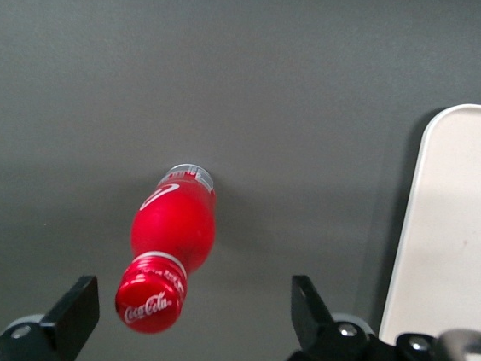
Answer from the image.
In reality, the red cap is 2.6 cm wide.
